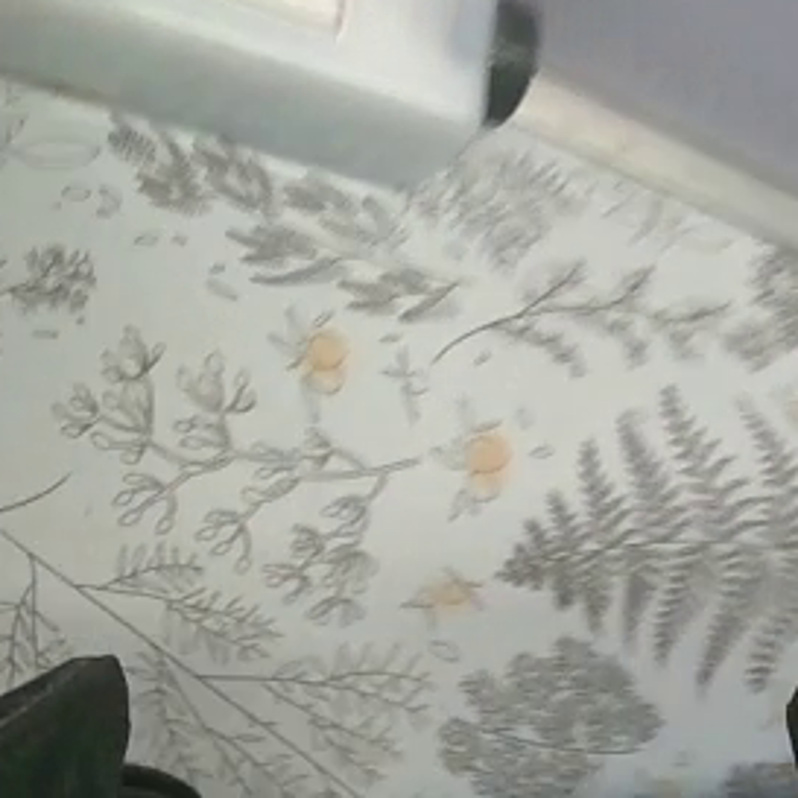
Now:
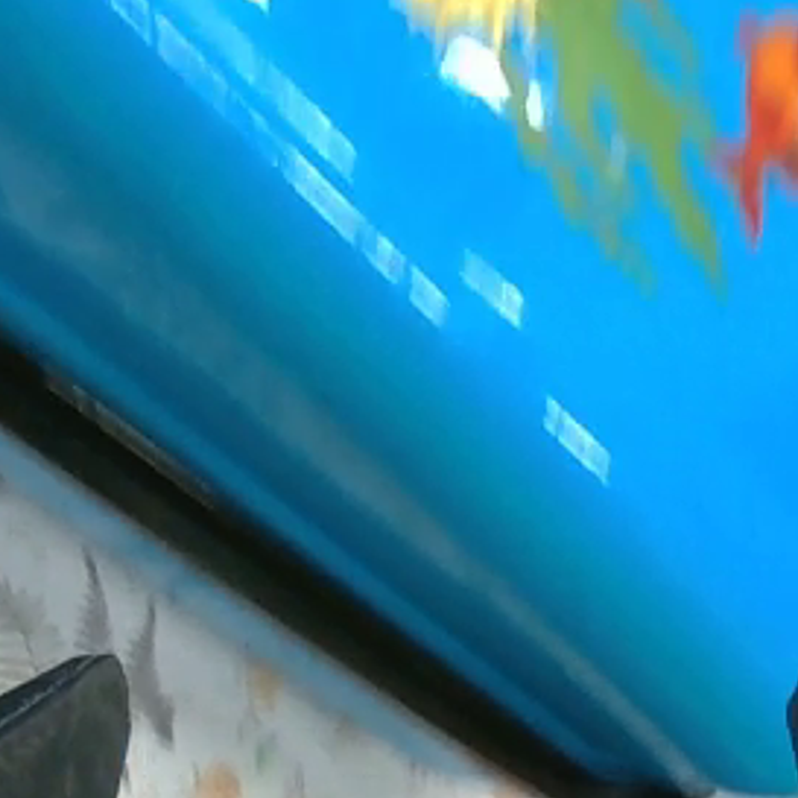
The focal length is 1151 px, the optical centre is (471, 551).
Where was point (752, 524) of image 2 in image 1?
out of view
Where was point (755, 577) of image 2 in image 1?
out of view
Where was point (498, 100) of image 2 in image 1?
out of view
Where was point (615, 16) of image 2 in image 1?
out of view
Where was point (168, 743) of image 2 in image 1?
out of view
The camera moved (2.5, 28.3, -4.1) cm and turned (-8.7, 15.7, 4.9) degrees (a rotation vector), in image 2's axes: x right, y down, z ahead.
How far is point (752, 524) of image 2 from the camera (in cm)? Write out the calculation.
Match in image 1: out of view, so can't triangulate
Depth ≈ 25.8 cm
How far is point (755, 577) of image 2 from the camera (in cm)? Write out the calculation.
Match in image 1: out of view, so can't triangulate
Depth ≈ 26.2 cm
